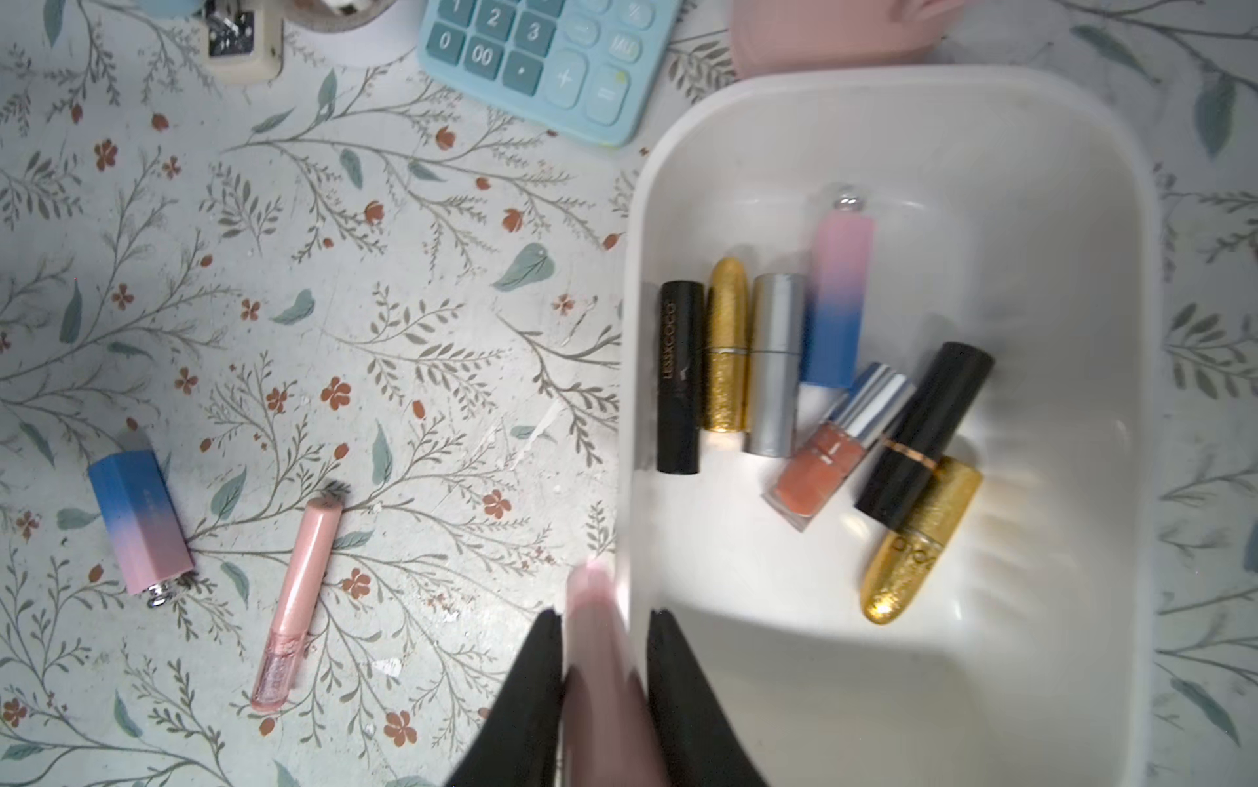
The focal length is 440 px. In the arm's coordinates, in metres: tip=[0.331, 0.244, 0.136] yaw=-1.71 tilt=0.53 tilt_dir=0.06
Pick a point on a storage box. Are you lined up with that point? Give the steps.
Storage box: pixel (1117, 224)
Where the gripper would land: (612, 637)
Error right in the picture: about 0.159 m
Error up in the picture: about 0.104 m
Picture right, in the arm's axes = (cos(yaw), sin(yaw)) = (cos(-1.71), sin(-1.71)) = (-0.139, -0.990)
Picture up, in the arm's axes = (-sin(yaw), cos(yaw)) = (0.990, -0.139)
Move = error right * picture right + error up * picture up = 0.159 * (-0.139, -0.990) + 0.104 * (0.990, -0.139) = (0.081, -0.172) m
Goal = tip + move = (0.331, 0.244) + (0.081, -0.172) = (0.412, 0.072) m
Distance to move = sqrt(0.081^2 + (-0.172)^2) = 0.190 m
Lined up (within 0.02 m)? 0.190 >= 0.02, so no
